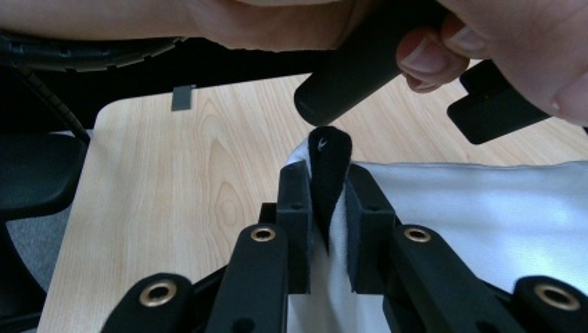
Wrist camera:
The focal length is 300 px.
the surface at 316,113 observed depth	13.3 cm
d(the surface at 71,60, the surface at 362,271)	11.1 cm
nearest to cam (the surface at 121,110|the surface at 321,176)	the surface at 321,176
the surface at 390,114 camera distance	33.0 cm
